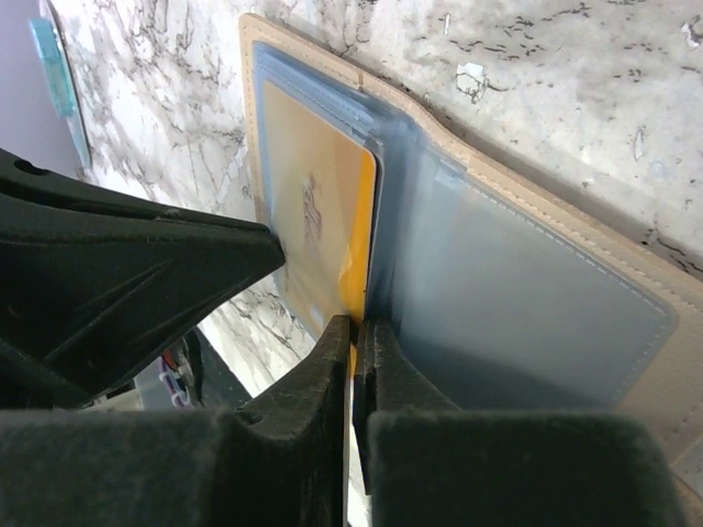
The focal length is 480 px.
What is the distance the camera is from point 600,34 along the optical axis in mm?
77

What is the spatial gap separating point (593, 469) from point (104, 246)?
0.15 m

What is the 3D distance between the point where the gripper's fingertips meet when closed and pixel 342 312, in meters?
0.009

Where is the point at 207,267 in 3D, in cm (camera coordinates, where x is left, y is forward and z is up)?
(4.9, 16.6, -0.1)

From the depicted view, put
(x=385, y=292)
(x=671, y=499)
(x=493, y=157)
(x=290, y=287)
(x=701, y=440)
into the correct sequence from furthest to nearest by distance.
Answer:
1. (x=290, y=287)
2. (x=385, y=292)
3. (x=493, y=157)
4. (x=701, y=440)
5. (x=671, y=499)

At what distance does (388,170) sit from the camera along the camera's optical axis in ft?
0.39

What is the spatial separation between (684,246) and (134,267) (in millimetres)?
146

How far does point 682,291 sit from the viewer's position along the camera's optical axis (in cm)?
7.5

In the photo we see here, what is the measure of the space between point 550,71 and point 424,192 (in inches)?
1.60

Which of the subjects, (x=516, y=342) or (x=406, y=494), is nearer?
(x=406, y=494)

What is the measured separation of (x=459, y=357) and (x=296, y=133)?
0.08m

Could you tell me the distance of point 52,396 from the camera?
157 millimetres

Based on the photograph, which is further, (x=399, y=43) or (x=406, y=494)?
(x=399, y=43)

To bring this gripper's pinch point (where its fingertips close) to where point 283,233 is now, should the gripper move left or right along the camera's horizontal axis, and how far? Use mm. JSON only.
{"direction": "left", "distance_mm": 27}

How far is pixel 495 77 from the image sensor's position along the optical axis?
0.10 metres

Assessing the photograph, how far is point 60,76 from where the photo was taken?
1.574ft

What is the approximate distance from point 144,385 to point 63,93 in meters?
0.32

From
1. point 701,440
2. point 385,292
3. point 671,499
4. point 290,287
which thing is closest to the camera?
point 671,499

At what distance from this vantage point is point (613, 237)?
82 millimetres

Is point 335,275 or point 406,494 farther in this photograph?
point 335,275

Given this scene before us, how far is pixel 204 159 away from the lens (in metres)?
0.25

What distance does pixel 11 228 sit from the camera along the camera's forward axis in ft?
0.42

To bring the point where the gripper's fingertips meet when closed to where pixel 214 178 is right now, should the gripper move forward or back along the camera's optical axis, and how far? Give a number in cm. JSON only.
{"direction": "forward", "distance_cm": 9.4}

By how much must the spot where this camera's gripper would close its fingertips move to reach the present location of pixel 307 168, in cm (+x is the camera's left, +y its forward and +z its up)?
(1.7, 0.0, 4.9)

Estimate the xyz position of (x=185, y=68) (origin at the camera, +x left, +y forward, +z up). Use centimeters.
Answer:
(7.9, 23.2, 9.3)

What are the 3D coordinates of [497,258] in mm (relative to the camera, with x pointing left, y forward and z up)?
(-32, 103, 1)
